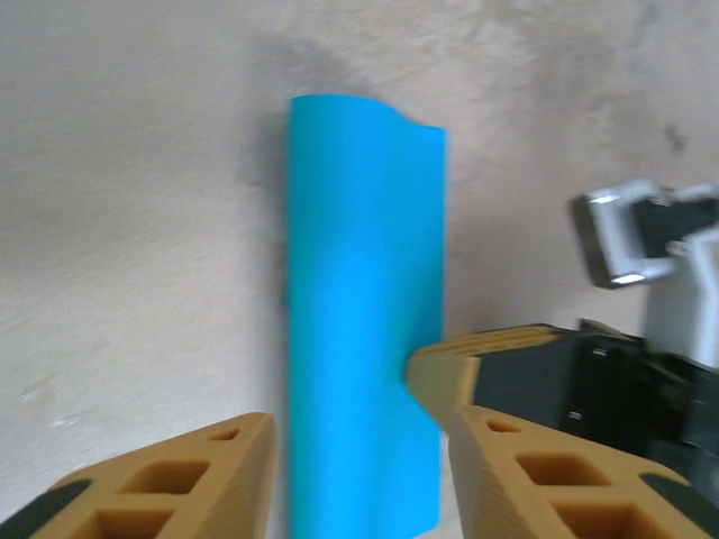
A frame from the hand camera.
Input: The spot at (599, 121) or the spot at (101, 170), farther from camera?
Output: the spot at (599, 121)
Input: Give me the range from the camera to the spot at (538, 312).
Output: approximately 25.0 centimeters
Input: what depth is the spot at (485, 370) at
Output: approximately 16.7 centimeters
